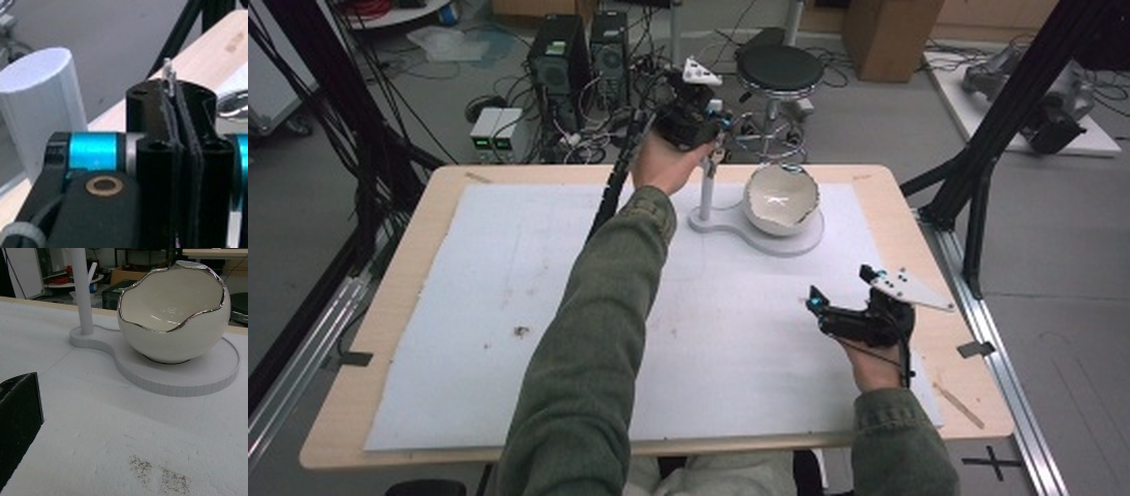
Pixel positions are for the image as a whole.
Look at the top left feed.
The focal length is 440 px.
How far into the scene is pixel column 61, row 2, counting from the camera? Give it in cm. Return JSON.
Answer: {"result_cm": 183}
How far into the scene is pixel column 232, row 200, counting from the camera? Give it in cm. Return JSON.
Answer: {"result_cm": 8}
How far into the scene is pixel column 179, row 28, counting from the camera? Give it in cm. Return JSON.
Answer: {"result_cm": 134}
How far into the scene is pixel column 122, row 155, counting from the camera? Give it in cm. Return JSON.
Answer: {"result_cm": 9}
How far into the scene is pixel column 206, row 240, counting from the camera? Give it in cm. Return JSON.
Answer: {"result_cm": 9}
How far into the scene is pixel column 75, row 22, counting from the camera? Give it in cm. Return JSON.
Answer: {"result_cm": 172}
